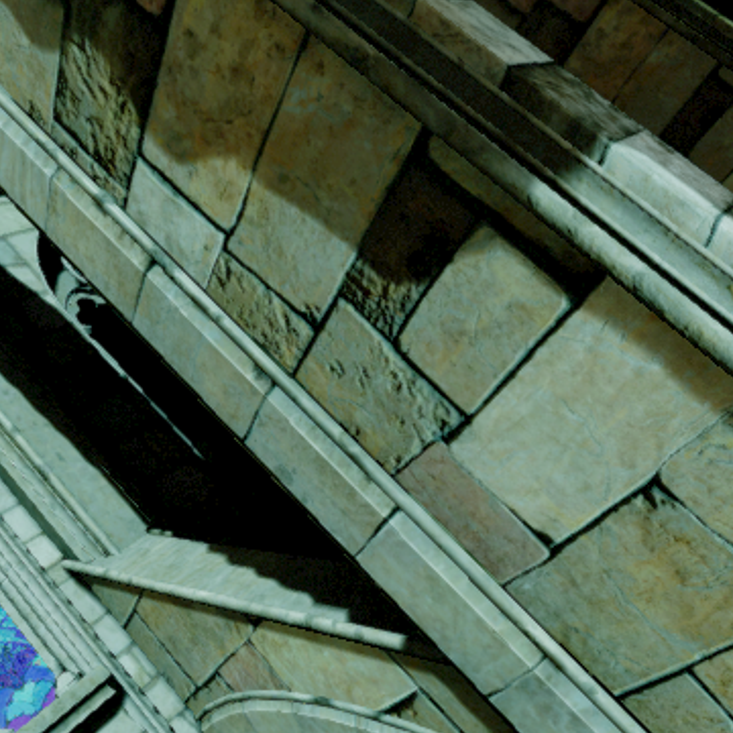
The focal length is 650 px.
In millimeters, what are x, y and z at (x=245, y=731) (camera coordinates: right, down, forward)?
(-974, 2922, 4990)

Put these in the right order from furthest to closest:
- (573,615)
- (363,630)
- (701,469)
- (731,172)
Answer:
(731,172)
(363,630)
(573,615)
(701,469)

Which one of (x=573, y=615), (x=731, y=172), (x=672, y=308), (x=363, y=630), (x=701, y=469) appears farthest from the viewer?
(x=731, y=172)

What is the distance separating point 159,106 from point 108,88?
0.37 m

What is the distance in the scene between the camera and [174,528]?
20.8 ft

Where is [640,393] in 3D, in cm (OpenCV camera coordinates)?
(92, 10, 232)

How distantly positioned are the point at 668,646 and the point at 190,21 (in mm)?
3214

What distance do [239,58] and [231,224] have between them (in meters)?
0.71

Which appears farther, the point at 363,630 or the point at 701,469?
the point at 363,630

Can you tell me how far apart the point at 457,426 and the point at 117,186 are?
222 cm

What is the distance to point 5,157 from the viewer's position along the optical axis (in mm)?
3808

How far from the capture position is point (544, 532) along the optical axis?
108 inches

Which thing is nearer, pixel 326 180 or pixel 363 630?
pixel 326 180

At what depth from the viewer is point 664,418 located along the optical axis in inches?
90.8

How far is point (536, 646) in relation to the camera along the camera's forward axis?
289cm

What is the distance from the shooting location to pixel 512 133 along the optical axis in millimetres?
2312

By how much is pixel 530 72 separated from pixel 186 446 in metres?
5.67

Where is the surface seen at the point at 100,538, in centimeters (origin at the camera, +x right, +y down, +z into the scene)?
(-246, 159, 574)

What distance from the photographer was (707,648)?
8.28ft

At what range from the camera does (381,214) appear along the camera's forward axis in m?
2.62

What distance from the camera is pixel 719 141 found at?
7.03 metres

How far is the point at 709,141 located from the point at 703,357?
5900 millimetres

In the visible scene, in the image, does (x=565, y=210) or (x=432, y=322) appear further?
(x=432, y=322)
